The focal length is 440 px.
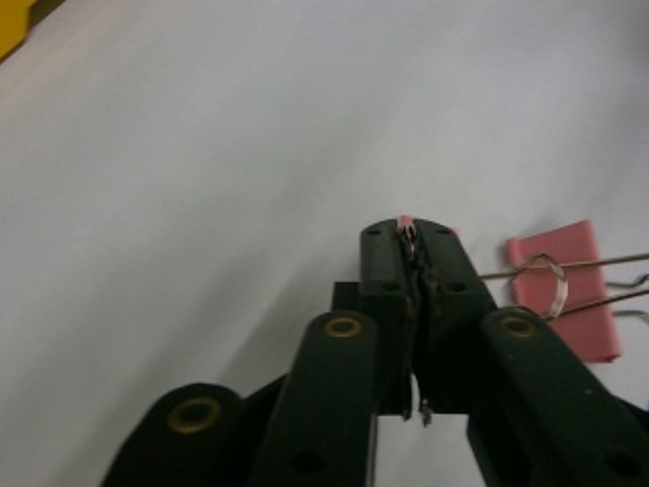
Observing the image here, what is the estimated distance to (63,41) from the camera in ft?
0.588

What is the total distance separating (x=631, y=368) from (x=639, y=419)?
0.100 metres

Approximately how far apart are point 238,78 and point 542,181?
0.123 metres

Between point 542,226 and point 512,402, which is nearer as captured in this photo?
point 512,402

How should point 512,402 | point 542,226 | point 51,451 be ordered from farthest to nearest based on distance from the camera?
point 542,226
point 51,451
point 512,402

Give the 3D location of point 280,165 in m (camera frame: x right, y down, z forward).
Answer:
(-0.015, -0.028, 0.161)

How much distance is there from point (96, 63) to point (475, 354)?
0.175 m

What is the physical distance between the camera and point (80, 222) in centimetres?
15.4

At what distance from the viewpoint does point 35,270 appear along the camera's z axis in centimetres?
14.9

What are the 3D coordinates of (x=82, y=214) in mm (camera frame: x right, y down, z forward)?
(-81, -10, 155)

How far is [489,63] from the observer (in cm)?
17.8

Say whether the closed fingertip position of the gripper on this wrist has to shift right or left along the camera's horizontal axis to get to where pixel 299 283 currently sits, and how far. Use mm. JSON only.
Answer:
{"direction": "left", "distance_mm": 28}

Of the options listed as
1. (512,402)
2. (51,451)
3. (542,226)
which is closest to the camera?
(512,402)

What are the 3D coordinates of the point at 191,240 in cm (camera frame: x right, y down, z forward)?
(-4.4, -0.1, 15.2)

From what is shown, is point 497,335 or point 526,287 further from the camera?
point 526,287

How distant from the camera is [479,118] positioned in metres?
0.169

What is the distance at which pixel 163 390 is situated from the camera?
0.136m

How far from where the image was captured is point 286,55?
0.584 ft

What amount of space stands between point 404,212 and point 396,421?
7.0 centimetres

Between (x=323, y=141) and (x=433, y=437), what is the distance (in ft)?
0.354

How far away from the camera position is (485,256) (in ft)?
0.491

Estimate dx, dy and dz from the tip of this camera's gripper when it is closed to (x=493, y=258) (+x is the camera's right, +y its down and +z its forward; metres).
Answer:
(0.040, -0.002, 0.037)

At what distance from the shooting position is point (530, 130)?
0.548 ft

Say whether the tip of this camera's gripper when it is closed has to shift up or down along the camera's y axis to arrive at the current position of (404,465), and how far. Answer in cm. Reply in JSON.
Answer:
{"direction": "down", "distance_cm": 5.8}

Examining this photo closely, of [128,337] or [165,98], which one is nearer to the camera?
[128,337]

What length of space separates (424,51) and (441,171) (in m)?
0.056

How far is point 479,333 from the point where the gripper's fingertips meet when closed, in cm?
4.1
